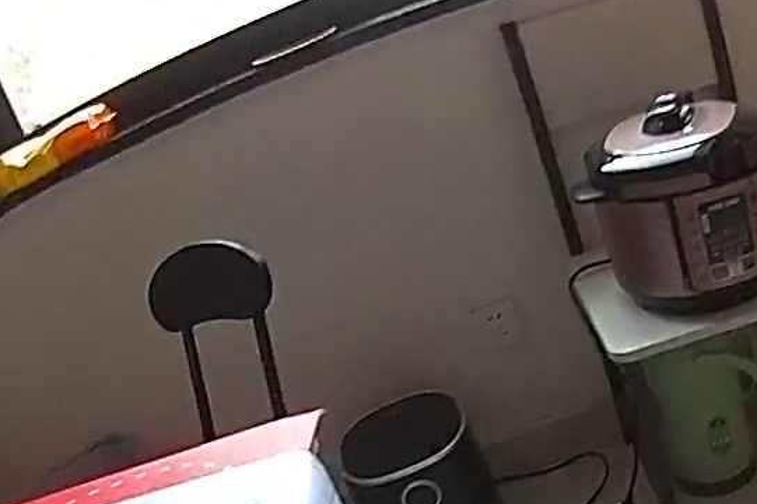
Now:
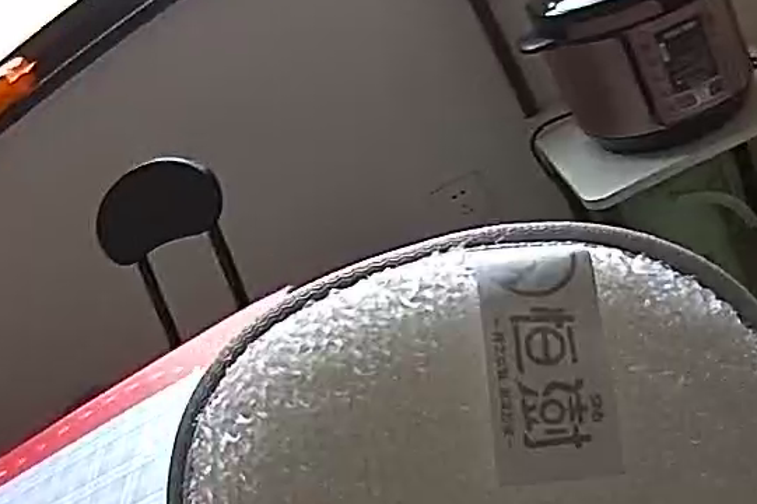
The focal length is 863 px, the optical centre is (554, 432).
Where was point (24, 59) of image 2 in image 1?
[107, 107]
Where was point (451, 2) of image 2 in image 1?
[517, 133]
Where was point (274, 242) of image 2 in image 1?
[313, 332]
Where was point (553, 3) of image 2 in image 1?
[610, 158]
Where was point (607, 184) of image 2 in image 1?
[634, 338]
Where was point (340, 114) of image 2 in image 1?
[396, 222]
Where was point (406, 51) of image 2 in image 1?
[467, 173]
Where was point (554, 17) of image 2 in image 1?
[609, 173]
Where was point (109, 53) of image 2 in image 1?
[188, 122]
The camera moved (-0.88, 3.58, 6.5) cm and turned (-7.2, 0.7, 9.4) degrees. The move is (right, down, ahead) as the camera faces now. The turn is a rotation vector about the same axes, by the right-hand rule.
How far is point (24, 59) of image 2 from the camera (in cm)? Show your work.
Same point in image 1: (107, 107)
Lens distortion: too large to triangulate
Estimated depth ≈ 116.9 cm
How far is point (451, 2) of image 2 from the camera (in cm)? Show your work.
Same point in image 1: (517, 133)
Lens distortion: too large to triangulate
Estimated depth ≈ 126.5 cm
